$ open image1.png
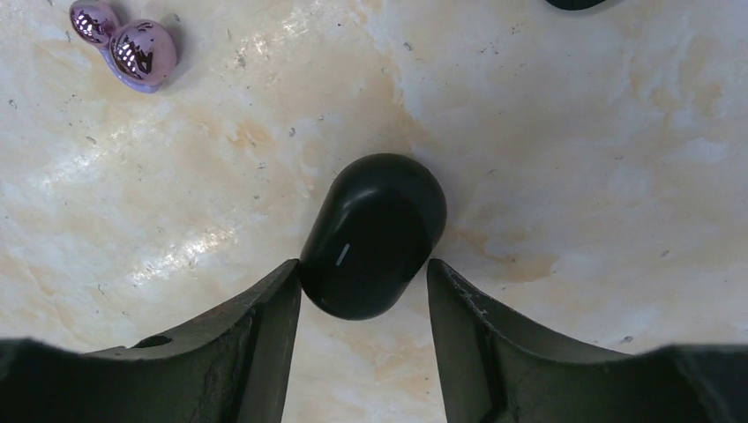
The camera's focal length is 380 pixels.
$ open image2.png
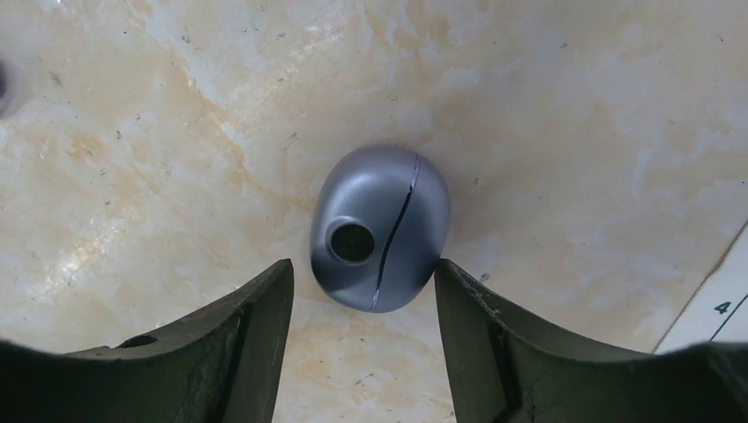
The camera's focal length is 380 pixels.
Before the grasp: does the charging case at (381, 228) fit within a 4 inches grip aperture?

yep

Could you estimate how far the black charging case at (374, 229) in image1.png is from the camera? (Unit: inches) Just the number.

4.8

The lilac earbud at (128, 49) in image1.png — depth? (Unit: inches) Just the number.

4.2

